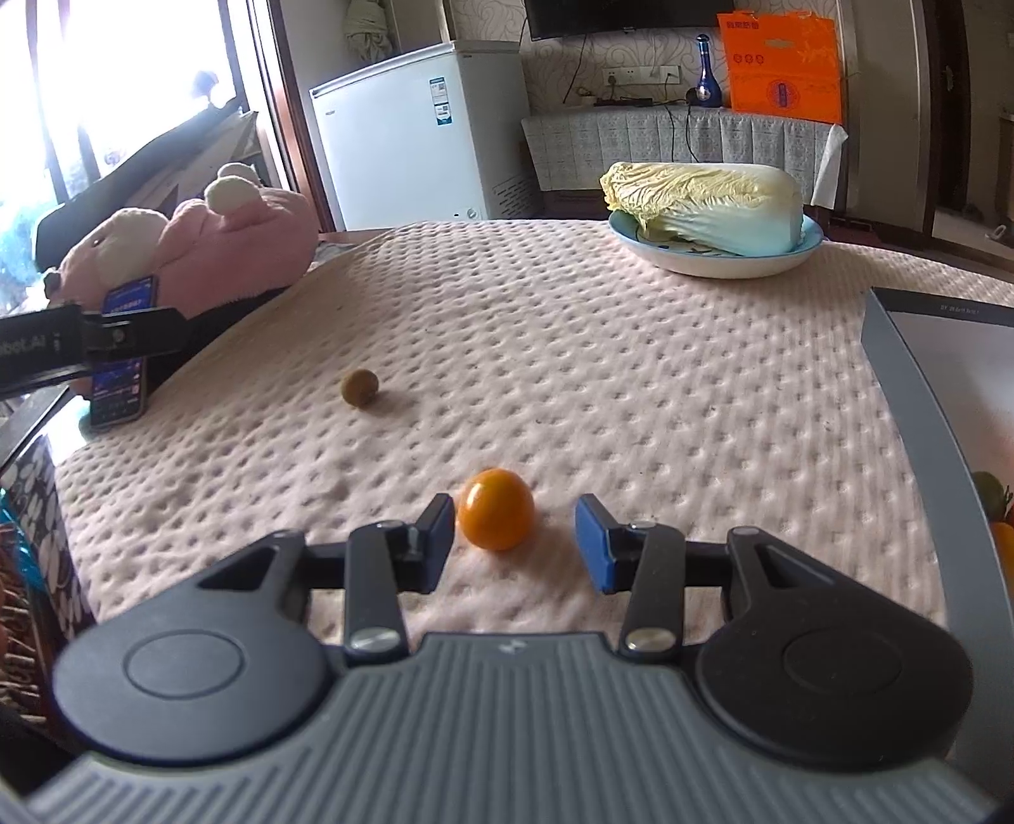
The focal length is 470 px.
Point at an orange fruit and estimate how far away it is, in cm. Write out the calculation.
Position in the image: (494, 502)
Edge pixels: (496, 468), (496, 550)
Span in the image = 550 - 468 = 82 px
True span ≈ 3.3 cm
Distance = focal length · true span / span in the image = 470 · 3.3 / 82 = 18.9 cm
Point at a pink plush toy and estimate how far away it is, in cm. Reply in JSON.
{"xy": [244, 241], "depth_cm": 42.3}
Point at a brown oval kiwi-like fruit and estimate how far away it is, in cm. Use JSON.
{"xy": [360, 385], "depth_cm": 28.5}
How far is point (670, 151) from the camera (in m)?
1.495
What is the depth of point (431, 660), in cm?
5.2
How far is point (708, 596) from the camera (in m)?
0.140
